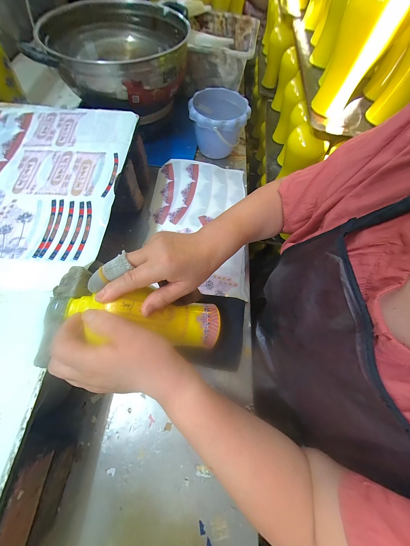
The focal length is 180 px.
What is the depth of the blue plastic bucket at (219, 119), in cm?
52.5
